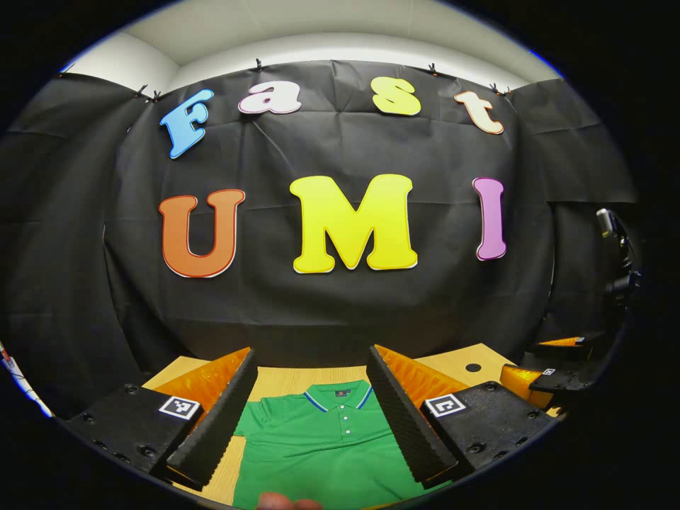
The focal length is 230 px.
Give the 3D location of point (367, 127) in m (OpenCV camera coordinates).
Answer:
(0.099, -0.459, 0.611)

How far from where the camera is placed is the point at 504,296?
0.640 m

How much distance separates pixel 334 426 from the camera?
331mm

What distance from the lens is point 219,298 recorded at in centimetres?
57.1

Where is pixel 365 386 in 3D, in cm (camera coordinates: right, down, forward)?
(7.5, 37.4, 48.0)

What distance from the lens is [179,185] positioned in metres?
0.567

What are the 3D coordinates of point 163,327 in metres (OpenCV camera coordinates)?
(-0.578, 0.277, 0.545)

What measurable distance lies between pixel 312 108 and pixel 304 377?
3.106 ft

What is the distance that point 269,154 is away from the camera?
0.591 meters

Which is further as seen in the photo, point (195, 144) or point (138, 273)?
point (195, 144)

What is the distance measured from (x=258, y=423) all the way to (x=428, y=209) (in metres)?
0.752

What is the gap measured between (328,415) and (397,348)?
32.9cm

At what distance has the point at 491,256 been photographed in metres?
0.604

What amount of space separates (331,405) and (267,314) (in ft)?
1.067

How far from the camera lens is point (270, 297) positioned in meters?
0.582

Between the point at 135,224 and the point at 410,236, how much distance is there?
873 mm

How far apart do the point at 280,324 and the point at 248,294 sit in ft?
0.425

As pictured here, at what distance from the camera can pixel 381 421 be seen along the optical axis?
13.38 inches

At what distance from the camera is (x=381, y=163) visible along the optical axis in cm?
60.3
